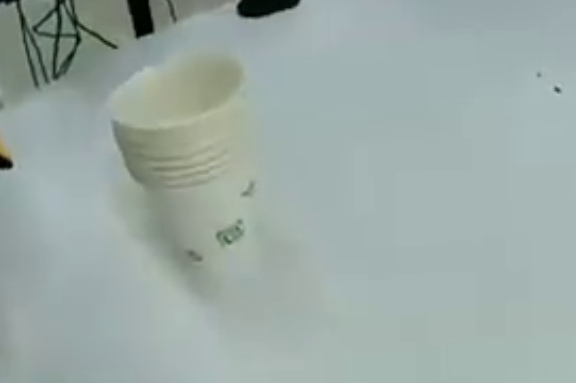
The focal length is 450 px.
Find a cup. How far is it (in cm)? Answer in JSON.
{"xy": [173, 150], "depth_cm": 21.7}
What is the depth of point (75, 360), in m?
0.238
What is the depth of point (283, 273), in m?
0.275
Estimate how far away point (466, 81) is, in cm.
42.9
